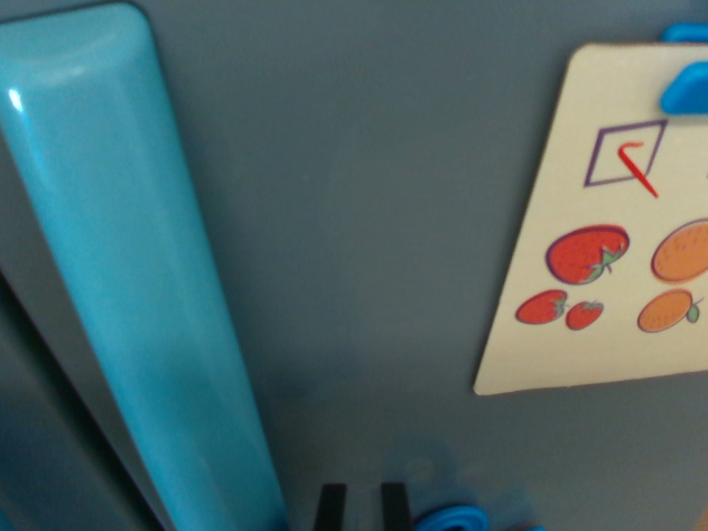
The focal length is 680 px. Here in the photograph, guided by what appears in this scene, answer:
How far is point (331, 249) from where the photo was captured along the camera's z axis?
0.398ft

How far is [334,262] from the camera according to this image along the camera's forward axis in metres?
0.12

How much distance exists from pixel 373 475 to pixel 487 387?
36 millimetres

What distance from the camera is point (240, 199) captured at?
11.1 cm

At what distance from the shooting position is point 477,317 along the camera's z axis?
140 millimetres

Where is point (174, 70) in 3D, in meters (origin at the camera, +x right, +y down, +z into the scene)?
(-0.025, -0.027, 0.097)

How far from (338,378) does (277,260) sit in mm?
34

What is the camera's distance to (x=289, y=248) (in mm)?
119

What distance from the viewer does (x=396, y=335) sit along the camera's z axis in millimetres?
138

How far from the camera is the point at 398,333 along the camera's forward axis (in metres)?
0.14

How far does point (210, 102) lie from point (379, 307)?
52 millimetres

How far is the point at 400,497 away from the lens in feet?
0.45

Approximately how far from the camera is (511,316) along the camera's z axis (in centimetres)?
14.0

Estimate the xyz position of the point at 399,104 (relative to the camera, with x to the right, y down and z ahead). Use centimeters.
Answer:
(0.7, -2.5, 10.8)

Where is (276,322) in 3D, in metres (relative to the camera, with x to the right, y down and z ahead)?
(-0.015, 0.011, 0.128)
